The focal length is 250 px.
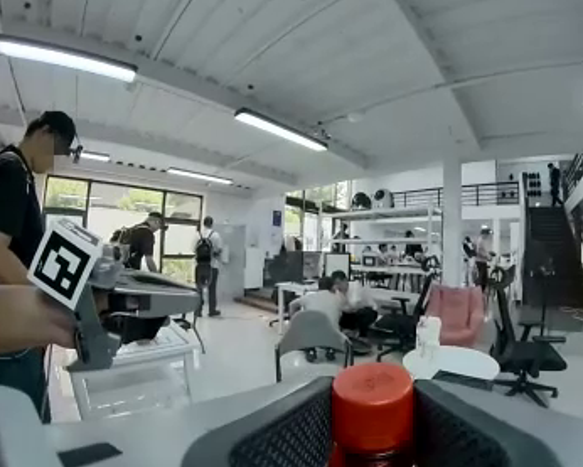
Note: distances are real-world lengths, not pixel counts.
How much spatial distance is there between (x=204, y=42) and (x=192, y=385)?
2.490 meters

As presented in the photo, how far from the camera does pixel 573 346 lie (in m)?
1.675

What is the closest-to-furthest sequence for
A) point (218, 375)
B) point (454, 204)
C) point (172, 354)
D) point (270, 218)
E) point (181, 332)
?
1. point (172, 354)
2. point (181, 332)
3. point (218, 375)
4. point (454, 204)
5. point (270, 218)

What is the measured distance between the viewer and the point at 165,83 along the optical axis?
7.549ft

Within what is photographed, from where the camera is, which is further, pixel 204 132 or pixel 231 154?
pixel 231 154

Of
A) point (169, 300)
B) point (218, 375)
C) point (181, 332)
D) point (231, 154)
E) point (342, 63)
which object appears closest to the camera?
point (169, 300)

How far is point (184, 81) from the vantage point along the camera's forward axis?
2.412 m

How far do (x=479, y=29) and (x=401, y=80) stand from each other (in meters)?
0.897

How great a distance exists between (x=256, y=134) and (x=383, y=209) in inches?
85.42

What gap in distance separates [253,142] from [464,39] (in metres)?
3.285

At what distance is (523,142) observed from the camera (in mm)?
2339

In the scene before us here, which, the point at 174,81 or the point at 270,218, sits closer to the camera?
the point at 174,81

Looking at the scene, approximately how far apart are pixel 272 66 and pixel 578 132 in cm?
362.3

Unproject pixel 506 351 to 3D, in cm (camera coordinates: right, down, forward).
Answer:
(151.1, 86.8, 129.1)

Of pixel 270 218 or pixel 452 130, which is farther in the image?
pixel 270 218

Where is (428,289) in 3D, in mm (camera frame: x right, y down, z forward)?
(1467, 604, 2445)

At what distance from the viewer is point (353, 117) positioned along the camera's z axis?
2.483 m

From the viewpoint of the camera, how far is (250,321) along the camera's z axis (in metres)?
4.649

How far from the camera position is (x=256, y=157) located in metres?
4.883

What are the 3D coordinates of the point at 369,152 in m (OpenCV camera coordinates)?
(1.245, -1.377, 4.059)

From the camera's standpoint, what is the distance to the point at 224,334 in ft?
12.891

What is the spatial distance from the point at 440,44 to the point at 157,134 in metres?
4.006

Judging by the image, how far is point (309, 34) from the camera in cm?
182.3
